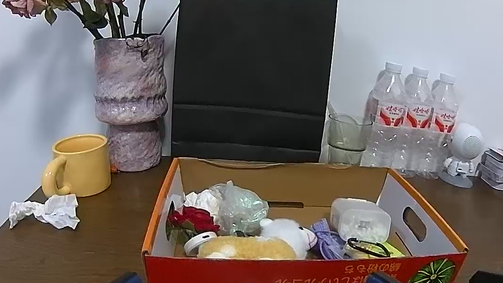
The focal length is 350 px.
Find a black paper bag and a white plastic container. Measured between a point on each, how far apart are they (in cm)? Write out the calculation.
Black paper bag: at (252, 66), depth ~ 53.2 cm
White plastic container: at (502, 176), depth ~ 65.4 cm
Offset in the image plane ~ 59.3 cm
Depth offset = 65.4 - 53.2 = 12.2 cm
Straight-line distance = sqrt(offset in the image plane**2 + depth offset**2) = sqrt(59.3**2 + 12.2**2) = 60.5 cm
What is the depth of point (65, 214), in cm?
43.4
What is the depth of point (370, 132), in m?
0.634
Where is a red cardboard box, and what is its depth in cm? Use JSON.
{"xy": [299, 190], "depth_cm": 52.1}
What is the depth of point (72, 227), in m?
0.413
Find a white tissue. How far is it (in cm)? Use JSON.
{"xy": [57, 212], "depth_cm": 43.7}
